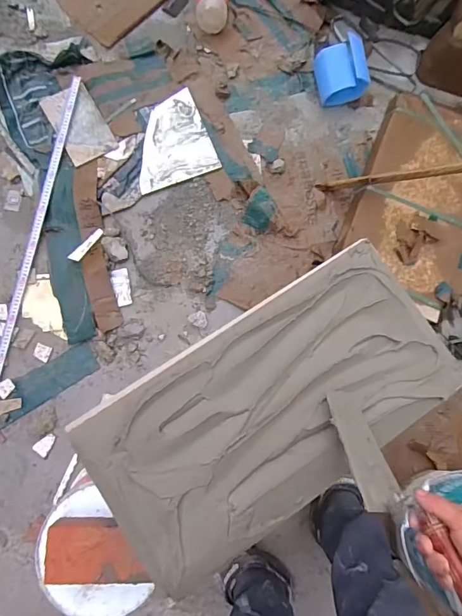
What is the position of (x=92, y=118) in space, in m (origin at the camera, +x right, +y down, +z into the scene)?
(-0.415, -0.569, 1.210)

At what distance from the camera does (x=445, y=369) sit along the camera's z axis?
0.707m

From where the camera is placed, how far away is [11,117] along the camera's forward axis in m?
1.204

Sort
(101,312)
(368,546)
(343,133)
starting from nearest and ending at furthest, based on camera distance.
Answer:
(368,546) < (101,312) < (343,133)

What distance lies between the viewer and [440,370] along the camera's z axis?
0.702 m

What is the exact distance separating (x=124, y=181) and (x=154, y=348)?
0.499 meters

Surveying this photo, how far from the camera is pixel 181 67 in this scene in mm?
1236

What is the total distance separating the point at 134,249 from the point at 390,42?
3.384ft

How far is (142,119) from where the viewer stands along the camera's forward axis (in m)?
1.212

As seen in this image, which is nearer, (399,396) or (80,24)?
(399,396)

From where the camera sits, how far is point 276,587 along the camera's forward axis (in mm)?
909

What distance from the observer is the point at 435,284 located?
1116 mm

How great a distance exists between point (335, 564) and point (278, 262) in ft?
2.467

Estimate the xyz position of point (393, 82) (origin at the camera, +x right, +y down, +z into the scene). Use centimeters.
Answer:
(50.9, -70.8, 126.4)

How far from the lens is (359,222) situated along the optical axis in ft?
3.707

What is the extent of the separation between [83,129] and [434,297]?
1.126m

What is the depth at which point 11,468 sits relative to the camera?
3.643 ft

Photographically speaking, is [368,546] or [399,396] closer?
[399,396]

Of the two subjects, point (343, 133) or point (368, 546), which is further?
point (343, 133)

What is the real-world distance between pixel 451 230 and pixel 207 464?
0.953 metres

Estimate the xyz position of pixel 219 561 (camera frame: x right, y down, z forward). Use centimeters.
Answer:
(-1.7, 39.2, 62.1)

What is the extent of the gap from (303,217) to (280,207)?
7.5 centimetres

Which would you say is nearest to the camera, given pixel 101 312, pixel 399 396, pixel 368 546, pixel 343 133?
pixel 399 396
